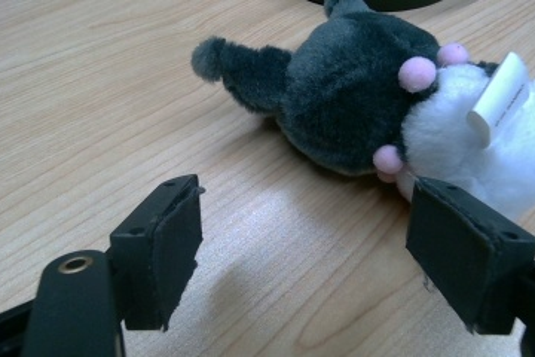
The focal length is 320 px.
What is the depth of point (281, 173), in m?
0.14
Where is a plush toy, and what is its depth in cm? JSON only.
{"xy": [370, 95], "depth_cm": 11.0}
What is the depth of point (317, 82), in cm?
11.4
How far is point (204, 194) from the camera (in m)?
0.14
